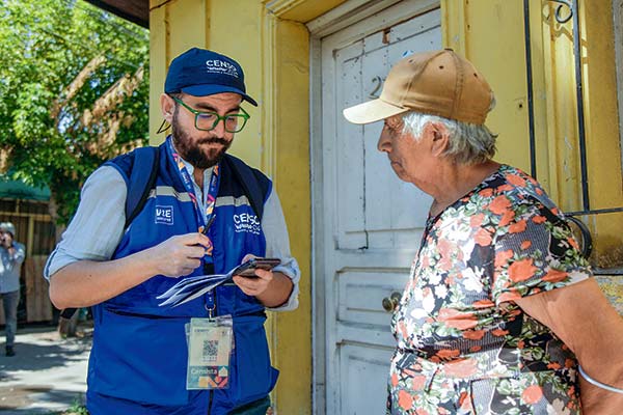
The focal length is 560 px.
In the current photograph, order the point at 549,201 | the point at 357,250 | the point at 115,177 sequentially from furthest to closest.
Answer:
the point at 357,250 > the point at 115,177 > the point at 549,201

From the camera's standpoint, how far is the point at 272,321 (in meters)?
3.38

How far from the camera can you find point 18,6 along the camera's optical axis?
10.4 metres

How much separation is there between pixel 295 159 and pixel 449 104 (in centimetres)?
211

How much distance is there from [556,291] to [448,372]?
0.34 m

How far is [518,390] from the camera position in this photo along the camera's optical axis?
51.5 inches

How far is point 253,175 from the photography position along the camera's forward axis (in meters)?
2.12

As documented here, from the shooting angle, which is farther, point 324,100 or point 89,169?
point 89,169

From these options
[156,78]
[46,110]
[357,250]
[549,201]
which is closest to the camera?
[549,201]

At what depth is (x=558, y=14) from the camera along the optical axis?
2.07 m

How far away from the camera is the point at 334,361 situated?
11.2 ft

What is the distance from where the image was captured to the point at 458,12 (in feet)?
8.07

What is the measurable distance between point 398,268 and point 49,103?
29.4ft

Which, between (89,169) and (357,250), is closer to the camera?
(357,250)

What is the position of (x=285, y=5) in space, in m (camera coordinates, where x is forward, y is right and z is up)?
(3.43, -0.16, 1.23)

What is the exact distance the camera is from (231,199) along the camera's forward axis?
1976mm

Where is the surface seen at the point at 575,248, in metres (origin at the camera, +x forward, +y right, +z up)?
(1.28, 0.60, -0.09)

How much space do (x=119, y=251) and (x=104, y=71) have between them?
1009cm

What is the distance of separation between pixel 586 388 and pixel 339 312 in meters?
2.13

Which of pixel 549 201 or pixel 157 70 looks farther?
pixel 157 70

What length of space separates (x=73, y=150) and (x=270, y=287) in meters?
9.46

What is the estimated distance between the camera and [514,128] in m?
2.24

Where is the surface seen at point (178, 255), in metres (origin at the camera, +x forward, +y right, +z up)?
(1.62, -0.38, -0.14)
